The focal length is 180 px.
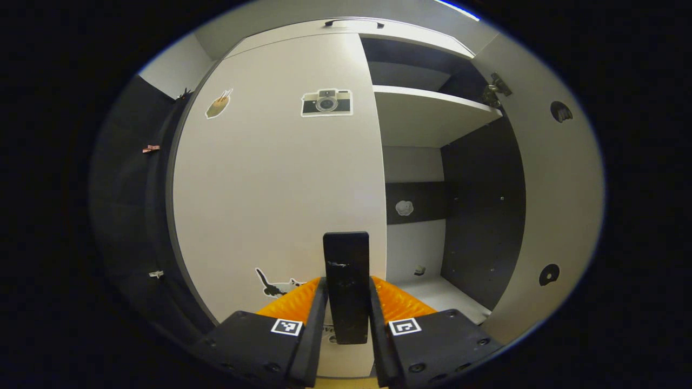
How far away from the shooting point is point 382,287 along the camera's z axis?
0.114m

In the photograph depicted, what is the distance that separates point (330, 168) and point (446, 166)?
0.413 metres

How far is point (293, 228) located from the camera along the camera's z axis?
14.3 cm

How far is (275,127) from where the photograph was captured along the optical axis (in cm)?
14.5

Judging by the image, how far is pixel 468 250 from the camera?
320 millimetres

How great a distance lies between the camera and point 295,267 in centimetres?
14.3

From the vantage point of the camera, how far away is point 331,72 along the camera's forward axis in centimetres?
14.6

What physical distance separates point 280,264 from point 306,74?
23.1 cm

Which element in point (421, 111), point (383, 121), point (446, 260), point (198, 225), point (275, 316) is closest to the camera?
point (275, 316)

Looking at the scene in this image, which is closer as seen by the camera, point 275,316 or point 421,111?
point 275,316

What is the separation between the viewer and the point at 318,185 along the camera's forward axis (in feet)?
0.471

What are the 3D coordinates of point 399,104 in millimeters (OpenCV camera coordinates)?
(82, -159, 217)

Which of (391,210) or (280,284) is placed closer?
(280,284)

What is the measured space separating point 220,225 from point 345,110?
0.591ft

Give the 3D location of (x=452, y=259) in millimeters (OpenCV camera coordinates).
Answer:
(306, 201, 394)

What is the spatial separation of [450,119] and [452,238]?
13.77 inches

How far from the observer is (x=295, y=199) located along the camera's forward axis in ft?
0.471

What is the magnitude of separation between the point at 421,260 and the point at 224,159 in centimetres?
54.3

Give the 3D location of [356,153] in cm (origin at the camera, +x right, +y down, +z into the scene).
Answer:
(1.0, -4.3, 14.4)

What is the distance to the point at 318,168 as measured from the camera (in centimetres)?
14.4

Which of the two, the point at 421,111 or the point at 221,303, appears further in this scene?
the point at 421,111

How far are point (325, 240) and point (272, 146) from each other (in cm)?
10.8

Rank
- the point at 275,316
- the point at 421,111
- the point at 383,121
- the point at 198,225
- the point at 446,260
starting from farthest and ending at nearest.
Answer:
the point at 446,260
the point at 383,121
the point at 421,111
the point at 198,225
the point at 275,316
